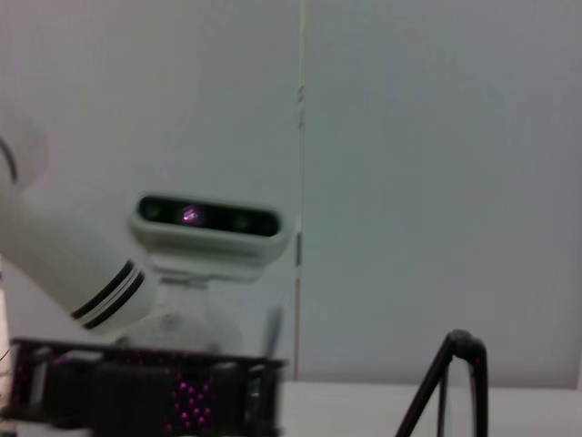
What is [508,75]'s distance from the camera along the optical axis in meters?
0.691

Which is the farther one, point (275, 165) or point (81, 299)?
point (275, 165)

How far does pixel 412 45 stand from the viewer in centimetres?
68.6

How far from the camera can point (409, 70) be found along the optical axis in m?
0.693

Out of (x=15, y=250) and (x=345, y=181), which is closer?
(x=15, y=250)

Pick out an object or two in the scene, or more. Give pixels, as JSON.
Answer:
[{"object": "black glasses", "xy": [465, 346]}]

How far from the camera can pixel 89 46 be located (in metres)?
0.689

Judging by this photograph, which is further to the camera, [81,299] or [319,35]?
[319,35]

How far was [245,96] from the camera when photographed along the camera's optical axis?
2.300 feet

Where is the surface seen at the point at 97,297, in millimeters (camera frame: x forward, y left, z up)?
(395, 142, -55)

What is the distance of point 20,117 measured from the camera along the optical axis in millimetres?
705

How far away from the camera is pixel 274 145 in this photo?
0.714m

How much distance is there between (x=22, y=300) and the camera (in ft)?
2.485

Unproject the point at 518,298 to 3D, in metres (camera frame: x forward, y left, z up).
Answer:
(0.752, -0.300, -0.106)

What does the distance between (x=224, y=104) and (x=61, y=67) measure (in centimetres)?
20.6

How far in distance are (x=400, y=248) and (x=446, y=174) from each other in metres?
0.115

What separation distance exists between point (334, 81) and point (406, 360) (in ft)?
1.294

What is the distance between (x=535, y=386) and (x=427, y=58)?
0.472m
